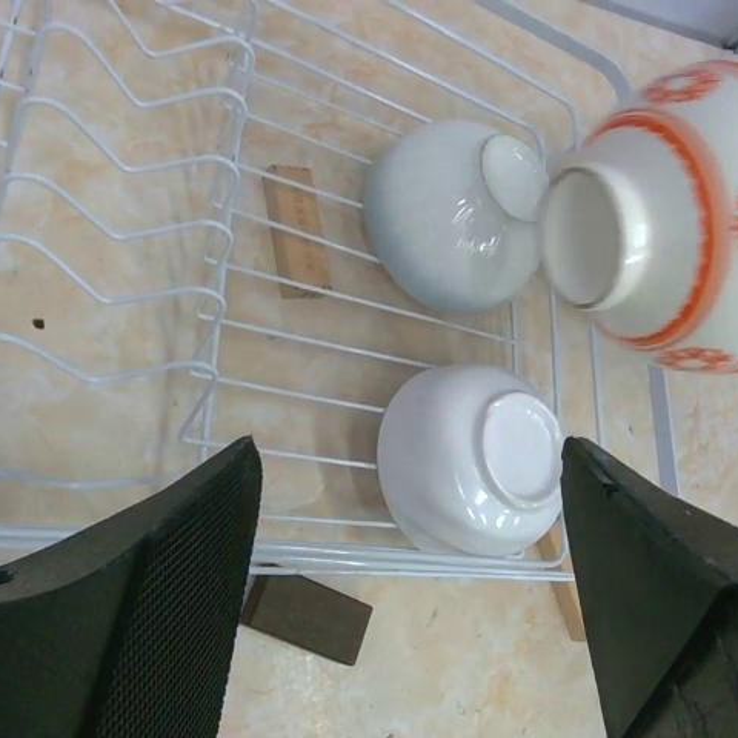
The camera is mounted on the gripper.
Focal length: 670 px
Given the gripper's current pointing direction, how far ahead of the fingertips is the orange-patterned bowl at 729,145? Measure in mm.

It's 97 millimeters.

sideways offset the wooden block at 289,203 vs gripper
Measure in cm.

Should be 6.9 centimeters to the left.

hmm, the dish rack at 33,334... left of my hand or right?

Left, judging by the image.

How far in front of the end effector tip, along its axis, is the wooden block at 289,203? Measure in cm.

23.0 centimeters more.

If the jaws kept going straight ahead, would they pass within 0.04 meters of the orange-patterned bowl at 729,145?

No.

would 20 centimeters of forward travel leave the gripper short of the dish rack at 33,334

No.

